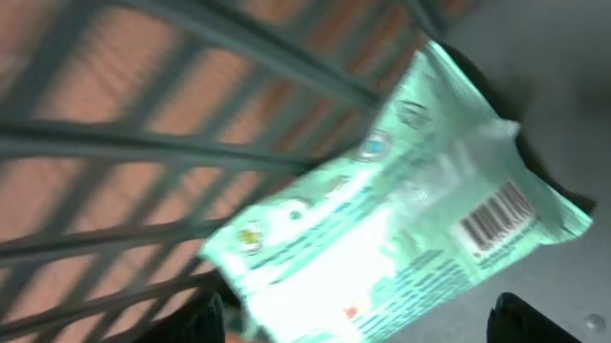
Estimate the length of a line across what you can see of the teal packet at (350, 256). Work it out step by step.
Actual size: about 11.6 cm
Opposite edges: (259, 326), (518, 128)
Apparent size = sqrt((518 - 259)^2 + (326 - 128)^2) = 326 px
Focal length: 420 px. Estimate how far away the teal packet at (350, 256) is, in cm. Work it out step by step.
Distance = focal length * actual size / apparent size = 420 * 11.6 / 326 = 14.9 cm
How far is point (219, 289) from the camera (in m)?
0.20
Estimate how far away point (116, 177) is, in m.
0.10
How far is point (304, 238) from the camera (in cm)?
14.5
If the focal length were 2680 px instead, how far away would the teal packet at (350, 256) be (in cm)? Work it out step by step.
Distance = focal length * actual size / apparent size = 2680 * 11.6 / 326 = 95.4 cm
